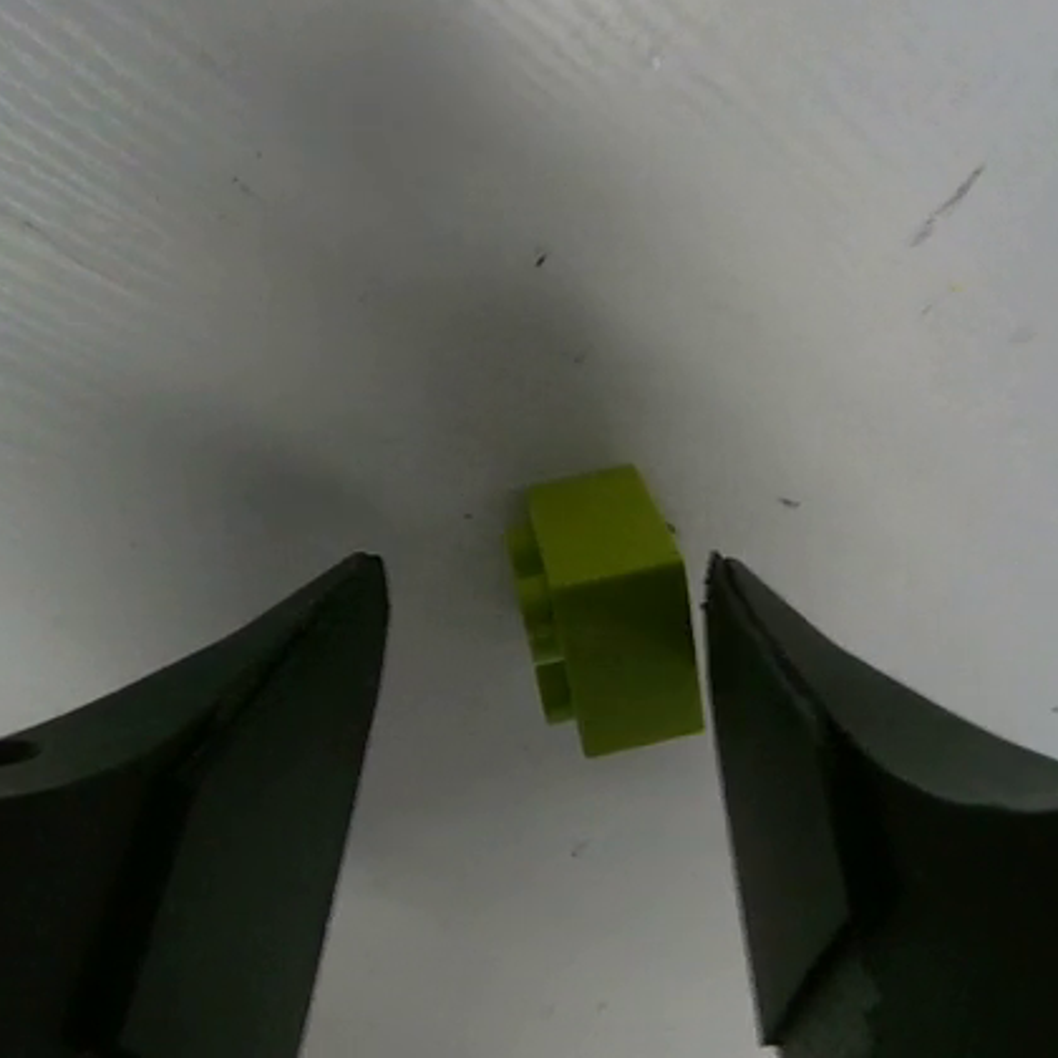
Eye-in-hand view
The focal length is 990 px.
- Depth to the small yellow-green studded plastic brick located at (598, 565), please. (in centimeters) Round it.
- Roughly 14 cm from the viewpoint.
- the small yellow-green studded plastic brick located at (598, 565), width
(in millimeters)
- That'd be about 24 mm.
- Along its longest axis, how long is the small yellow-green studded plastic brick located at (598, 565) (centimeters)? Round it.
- My estimate is 4 cm.
